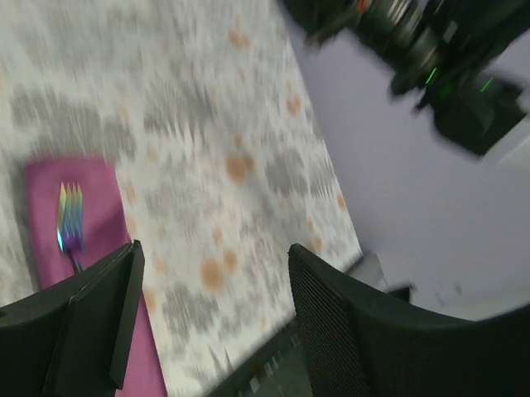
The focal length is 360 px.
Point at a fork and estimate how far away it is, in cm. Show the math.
Location: (69, 225)
Edge pixels: (68, 183), (70, 260)
Apparent size = √((70 − 68)² + (260 − 183)²) = 77 px
True size ≈ 6.6 cm
Distance = focal length × true size / apparent size = 360 × 6.6 / 77 = 30.9 cm
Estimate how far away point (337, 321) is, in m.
0.09
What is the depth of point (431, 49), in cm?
31.6
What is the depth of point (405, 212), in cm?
80.9
